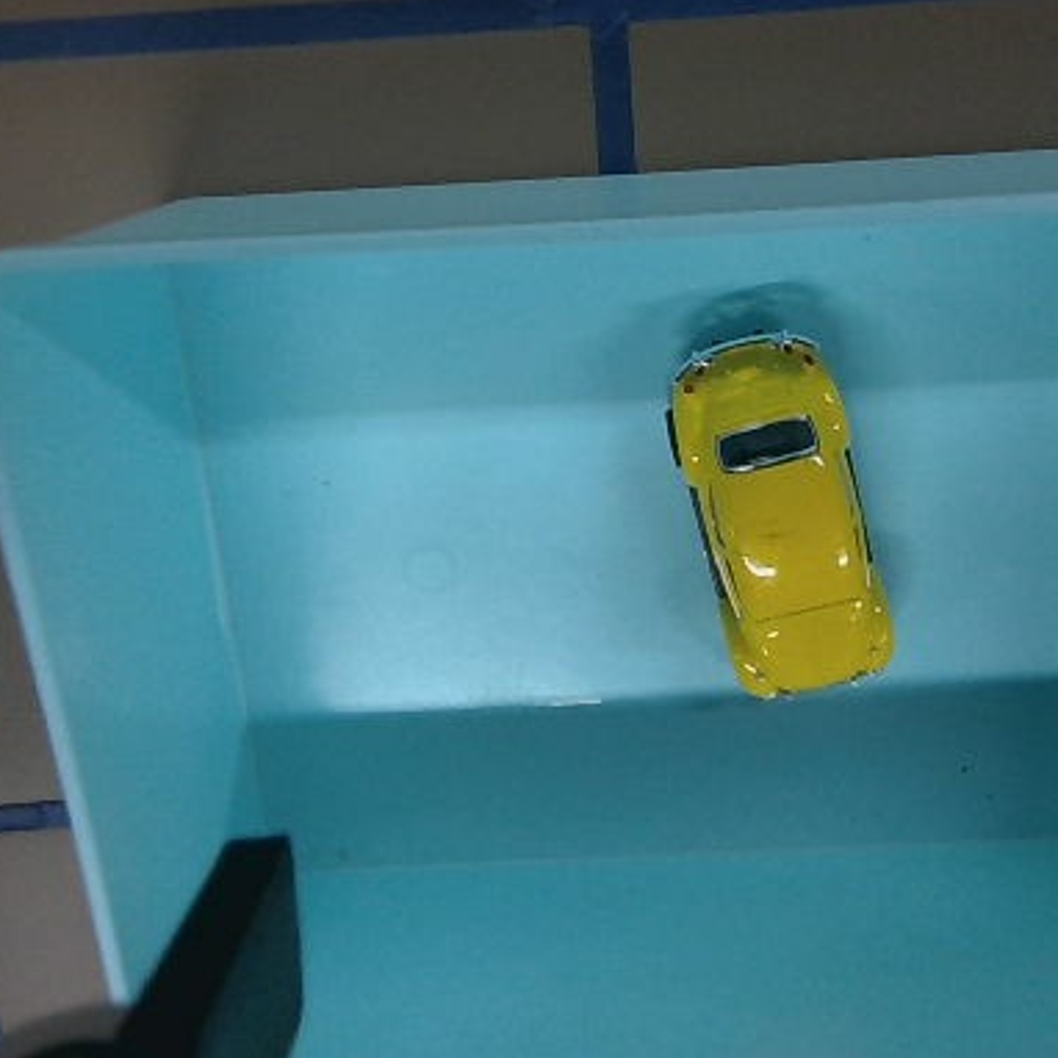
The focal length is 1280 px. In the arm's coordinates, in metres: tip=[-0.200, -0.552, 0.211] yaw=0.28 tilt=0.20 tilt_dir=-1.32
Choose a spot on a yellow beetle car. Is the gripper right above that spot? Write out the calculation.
Yellow beetle car: at (754, 422)
Going straight down, the gripper lands at: (632, 387)
Offset right in the image ≈ 0.031 m
Offset up in the image ≈ -0.002 m
Image right, in the arm's axes = (cos(yaw), sin(yaw)) = (cos(0.28), sin(0.28)) = (0.961, 0.276)
Image up, in the arm's axes = (-sin(yaw), cos(yaw)) = (-0.276, 0.961)
Move = offset right · image right + offset up · image up = 0.031 · (0.961, 0.276) + (-0.002) · (-0.276, 0.961) = (0.030, 0.007) m
Target = tip + move = (-0.200, -0.552) + (0.030, 0.007) = (-0.170, -0.545) m
Length of the move = √(0.030² + 0.007²) = 0.031 m
Lined up (within 0.02 m)? 0.031 ≥ 0.02, so no
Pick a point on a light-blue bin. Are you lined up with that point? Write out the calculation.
Light-blue bin: at (342, 508)
Going straight down, the gripper lands at: (632, 387)
Offset right in the image ≈ -0.084 m
Offset up in the image ≈ -0.036 m
Image right, in the arm's axes = (cos(yaw), sin(yaw)) = (cos(0.28), sin(0.28)) = (0.961, 0.276)
Image up, in the arm's axes = (-sin(yaw), cos(yaw)) = (-0.276, 0.961)
Move = offset right · image right + offset up · image up = -0.084 · (0.961, 0.276) + (-0.036) · (-0.276, 0.961) = (-0.071, -0.058) m
Target = tip + move = (-0.200, -0.552) + (-0.071, -0.058) = (-0.271, -0.610) m
Length of the move = √((-0.071)² + (-0.058)²) = 0.092 m
Lined up (within 0.02 m)? 0.092 ≥ 0.02, so no
